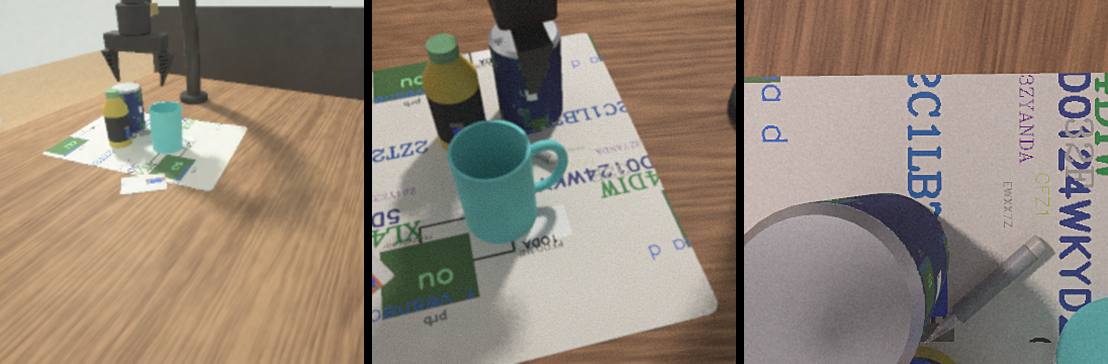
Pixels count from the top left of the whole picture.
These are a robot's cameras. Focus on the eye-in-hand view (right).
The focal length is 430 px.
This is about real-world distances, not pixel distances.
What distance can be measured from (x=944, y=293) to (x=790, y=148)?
12.6cm

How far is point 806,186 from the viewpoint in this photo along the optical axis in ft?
0.88

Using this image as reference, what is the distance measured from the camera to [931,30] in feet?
0.84

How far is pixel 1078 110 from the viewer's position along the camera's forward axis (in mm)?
245

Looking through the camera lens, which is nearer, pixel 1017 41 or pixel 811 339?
pixel 811 339

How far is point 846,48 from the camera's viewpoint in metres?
0.27

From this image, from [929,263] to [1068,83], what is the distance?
0.14 metres

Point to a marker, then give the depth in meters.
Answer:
[991, 285], 0.241 meters

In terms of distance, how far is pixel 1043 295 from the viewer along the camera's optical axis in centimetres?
24.9

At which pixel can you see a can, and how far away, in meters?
(833, 283), 0.151 meters

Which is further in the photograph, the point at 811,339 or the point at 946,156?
the point at 946,156

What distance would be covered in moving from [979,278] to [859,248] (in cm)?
12.2

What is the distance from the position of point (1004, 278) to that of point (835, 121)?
135mm

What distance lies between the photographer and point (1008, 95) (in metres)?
0.25

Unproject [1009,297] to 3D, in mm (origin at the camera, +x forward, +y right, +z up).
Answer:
(251, 49, -68)

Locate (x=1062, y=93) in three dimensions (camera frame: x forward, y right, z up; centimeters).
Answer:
(24.6, 8.0, 5.2)

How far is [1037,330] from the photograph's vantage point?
249 mm

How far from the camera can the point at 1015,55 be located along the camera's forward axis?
25.1cm
